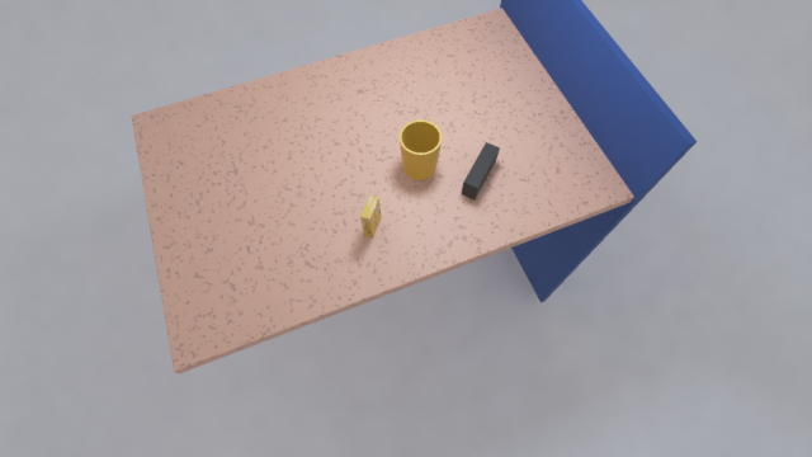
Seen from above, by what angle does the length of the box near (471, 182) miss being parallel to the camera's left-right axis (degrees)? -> 62
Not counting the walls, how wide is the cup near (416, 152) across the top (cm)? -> 9.0
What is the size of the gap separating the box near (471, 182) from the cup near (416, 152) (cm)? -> 8.3
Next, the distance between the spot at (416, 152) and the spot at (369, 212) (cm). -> 17.8
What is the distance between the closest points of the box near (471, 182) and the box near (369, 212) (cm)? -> 20.8
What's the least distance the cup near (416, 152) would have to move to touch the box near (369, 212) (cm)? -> 12.9
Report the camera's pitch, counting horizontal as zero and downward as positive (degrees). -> 65
